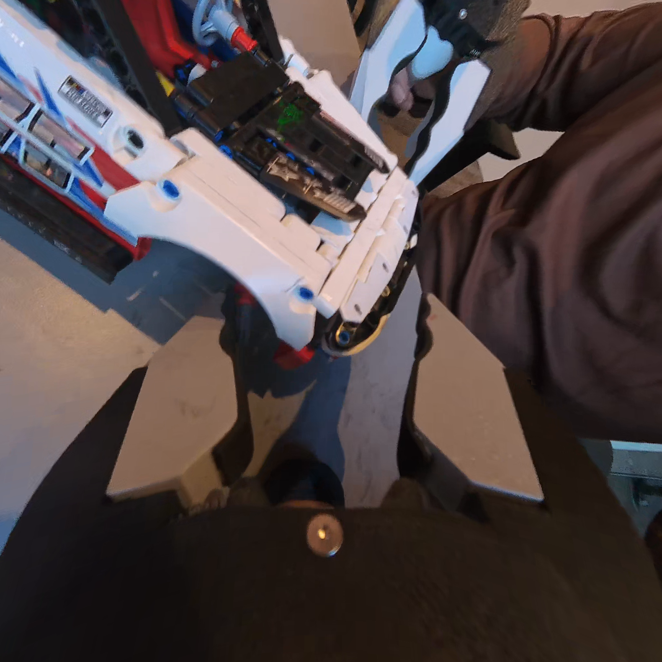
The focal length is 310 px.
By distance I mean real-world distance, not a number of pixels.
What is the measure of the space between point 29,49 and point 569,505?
15.9cm

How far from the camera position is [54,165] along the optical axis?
0.09 m

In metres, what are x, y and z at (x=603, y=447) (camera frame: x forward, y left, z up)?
(0.518, -0.445, -0.189)

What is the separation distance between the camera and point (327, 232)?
4.46 inches

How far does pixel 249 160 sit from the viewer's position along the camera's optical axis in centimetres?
9.8

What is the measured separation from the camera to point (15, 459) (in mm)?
99

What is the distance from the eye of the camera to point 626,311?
276 millimetres

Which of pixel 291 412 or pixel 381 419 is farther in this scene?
pixel 381 419

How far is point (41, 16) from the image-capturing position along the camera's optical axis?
7.8 centimetres

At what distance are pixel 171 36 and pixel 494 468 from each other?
167 millimetres

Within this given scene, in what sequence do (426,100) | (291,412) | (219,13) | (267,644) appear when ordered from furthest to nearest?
1. (426,100)
2. (291,412)
3. (219,13)
4. (267,644)

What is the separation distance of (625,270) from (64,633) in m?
0.39

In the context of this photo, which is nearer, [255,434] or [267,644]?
[267,644]

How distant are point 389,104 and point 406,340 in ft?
0.70

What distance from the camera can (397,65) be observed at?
7.56 inches

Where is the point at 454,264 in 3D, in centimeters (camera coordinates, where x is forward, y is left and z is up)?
(36.7, -14.7, 8.1)

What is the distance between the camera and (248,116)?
107 mm

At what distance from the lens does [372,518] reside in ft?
0.17

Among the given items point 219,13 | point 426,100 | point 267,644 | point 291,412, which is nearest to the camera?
point 267,644

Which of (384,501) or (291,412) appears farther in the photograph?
(291,412)

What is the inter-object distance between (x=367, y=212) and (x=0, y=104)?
0.12 metres

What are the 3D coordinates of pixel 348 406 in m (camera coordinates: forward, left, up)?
(0.188, -0.011, -0.045)

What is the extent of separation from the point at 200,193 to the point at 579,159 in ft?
1.24
